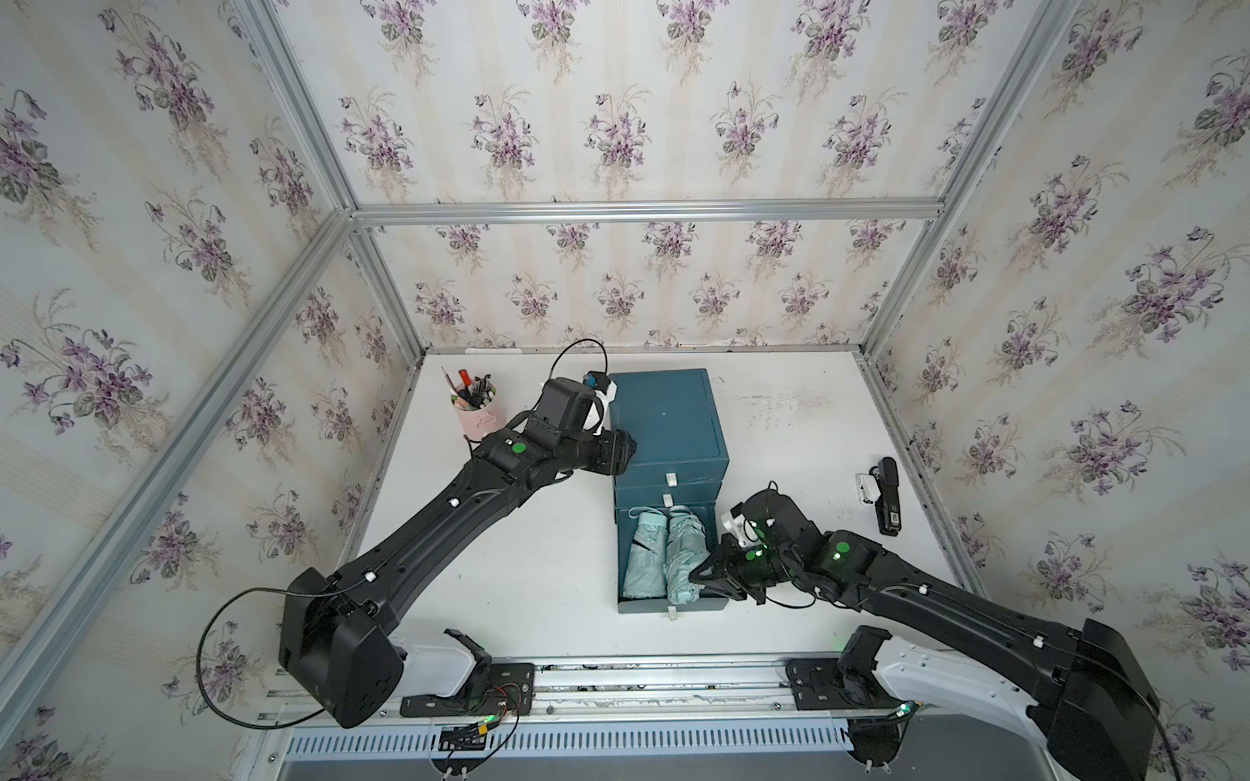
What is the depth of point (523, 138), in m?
0.886
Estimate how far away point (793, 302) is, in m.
1.189
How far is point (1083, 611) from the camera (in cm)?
72.8
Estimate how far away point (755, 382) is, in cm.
118.0
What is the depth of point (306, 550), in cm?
85.3
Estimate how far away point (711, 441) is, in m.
0.786
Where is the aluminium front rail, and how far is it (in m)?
(730, 690), 0.763 m
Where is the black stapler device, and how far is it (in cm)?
(888, 508), 91.4 cm
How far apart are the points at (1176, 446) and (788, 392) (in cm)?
62.2
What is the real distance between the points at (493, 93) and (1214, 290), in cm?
105.4
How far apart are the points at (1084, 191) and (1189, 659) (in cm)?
65.6
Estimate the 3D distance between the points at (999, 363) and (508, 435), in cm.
90.3
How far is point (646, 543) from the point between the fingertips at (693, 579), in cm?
12.9
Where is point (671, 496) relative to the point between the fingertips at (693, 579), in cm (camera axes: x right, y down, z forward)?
-2.8, -11.6, 7.5
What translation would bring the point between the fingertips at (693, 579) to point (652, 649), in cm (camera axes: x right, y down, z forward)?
-6.3, 12.6, 2.5
